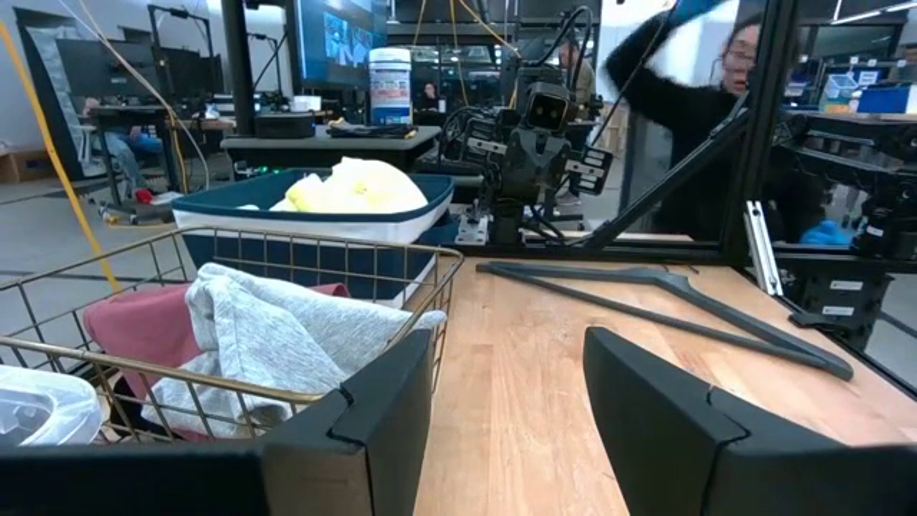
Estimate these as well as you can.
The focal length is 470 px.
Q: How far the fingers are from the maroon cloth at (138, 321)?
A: approx 12.4 in
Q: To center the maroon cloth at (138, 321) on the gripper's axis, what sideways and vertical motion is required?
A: left 9.3 in and down 3.6 in
